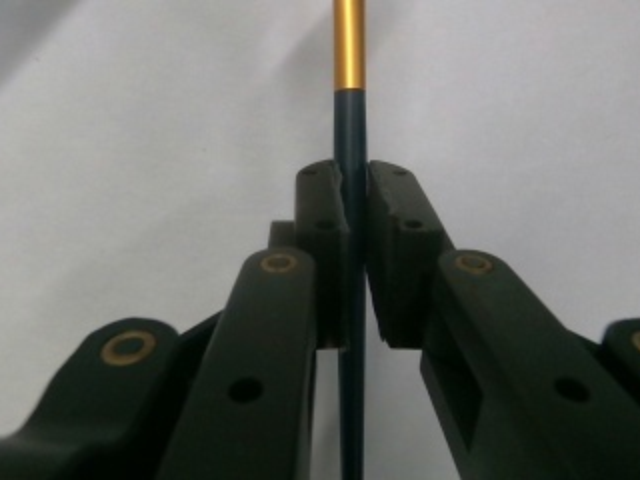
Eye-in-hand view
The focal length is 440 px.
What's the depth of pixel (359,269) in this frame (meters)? 0.106
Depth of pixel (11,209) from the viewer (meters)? 0.129
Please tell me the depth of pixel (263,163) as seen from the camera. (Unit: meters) 0.134
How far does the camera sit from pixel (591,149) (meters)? 0.140
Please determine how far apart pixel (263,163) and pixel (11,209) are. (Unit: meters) 0.076
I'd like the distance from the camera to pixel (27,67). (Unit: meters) 0.133
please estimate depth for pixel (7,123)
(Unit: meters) 0.131
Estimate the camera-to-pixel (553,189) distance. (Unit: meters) 0.138
